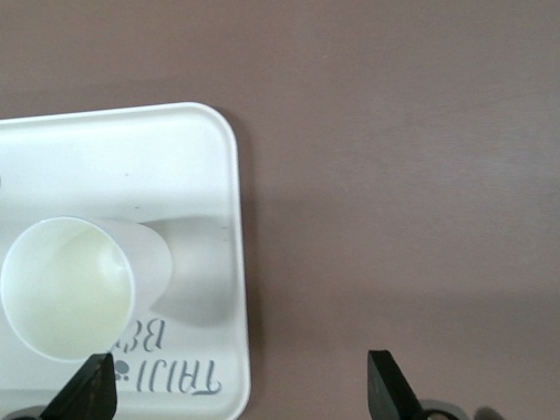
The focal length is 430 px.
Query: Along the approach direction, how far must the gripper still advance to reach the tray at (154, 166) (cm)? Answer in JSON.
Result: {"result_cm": 14.5}
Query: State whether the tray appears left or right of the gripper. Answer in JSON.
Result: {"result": "left"}
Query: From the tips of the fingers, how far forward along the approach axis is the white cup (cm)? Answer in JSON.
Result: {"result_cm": 14.6}
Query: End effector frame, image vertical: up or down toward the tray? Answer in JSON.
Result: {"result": "up"}
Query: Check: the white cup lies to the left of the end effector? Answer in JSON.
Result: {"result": true}
